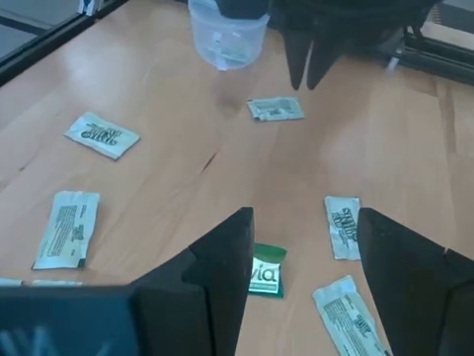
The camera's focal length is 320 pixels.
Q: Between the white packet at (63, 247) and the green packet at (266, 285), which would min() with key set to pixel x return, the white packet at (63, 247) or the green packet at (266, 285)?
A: the white packet
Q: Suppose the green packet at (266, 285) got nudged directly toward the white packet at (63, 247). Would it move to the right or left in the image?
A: left
